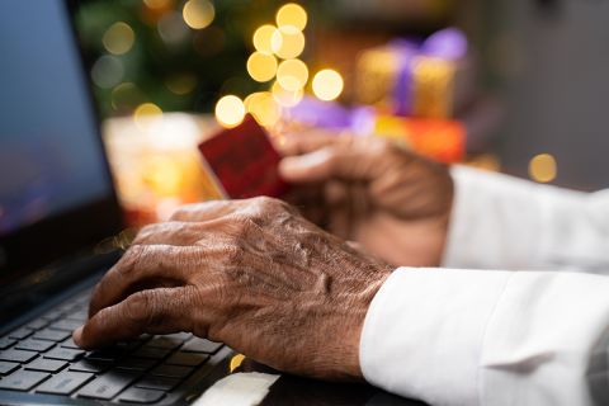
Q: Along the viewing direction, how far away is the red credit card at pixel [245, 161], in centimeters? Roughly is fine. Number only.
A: 69
